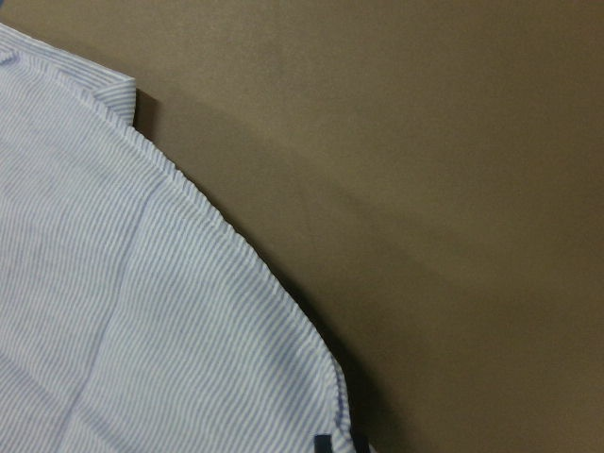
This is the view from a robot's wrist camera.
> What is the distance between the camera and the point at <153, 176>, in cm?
Around 20.7 cm
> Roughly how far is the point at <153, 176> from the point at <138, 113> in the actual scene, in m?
Around 0.043 m
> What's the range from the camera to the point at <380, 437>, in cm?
Around 18.3 cm
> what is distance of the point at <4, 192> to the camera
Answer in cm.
Around 23.3 cm
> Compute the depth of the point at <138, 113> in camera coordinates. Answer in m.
Around 0.226 m
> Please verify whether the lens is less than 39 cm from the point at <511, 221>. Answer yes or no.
Yes
